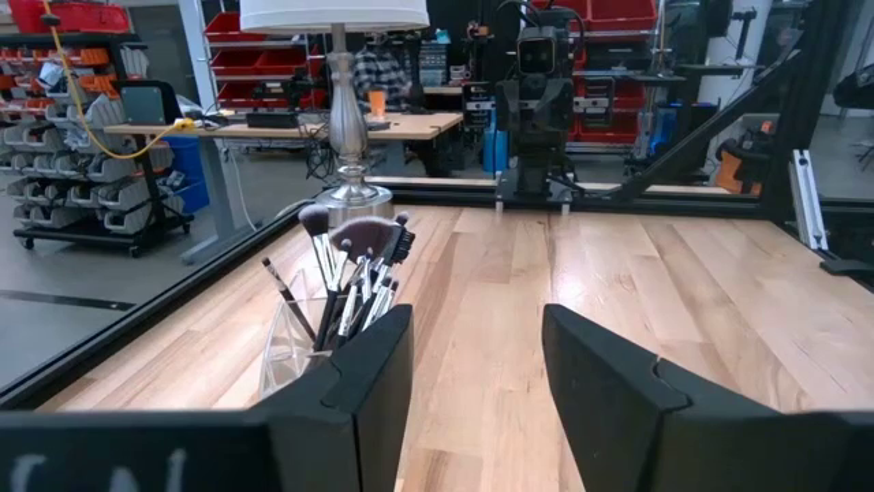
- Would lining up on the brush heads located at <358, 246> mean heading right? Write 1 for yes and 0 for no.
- 0
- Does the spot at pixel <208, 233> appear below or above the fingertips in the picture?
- above
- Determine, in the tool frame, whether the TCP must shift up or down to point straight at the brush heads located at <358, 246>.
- down
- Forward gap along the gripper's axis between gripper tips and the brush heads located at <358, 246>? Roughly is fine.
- 20 cm
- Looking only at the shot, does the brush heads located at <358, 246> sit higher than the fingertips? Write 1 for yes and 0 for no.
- 1
